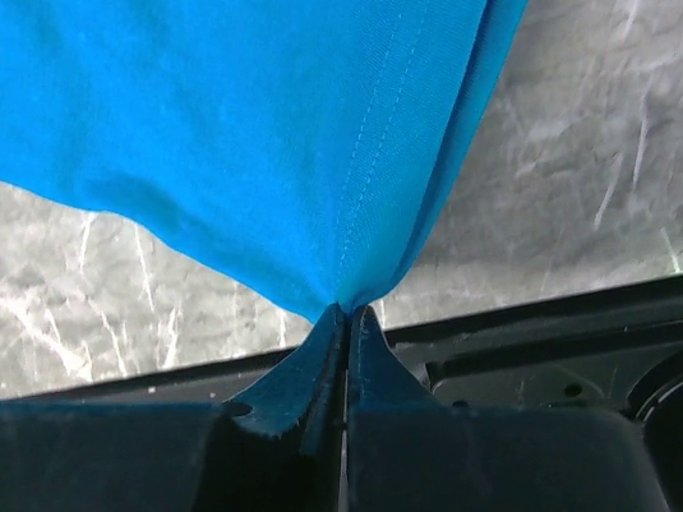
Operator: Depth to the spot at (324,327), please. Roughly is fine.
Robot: about 12 centimetres
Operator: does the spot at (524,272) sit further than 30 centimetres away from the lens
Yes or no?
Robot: no
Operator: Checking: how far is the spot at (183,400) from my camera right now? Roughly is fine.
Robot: about 22 centimetres
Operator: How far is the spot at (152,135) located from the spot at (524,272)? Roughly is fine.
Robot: about 12 centimetres
